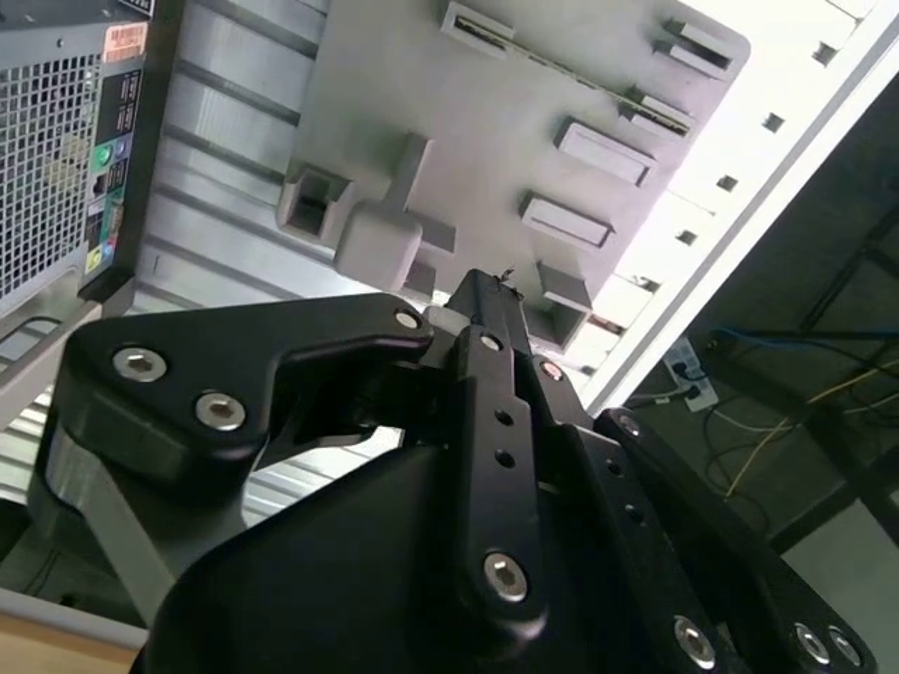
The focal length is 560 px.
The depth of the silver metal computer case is 25 centimetres.
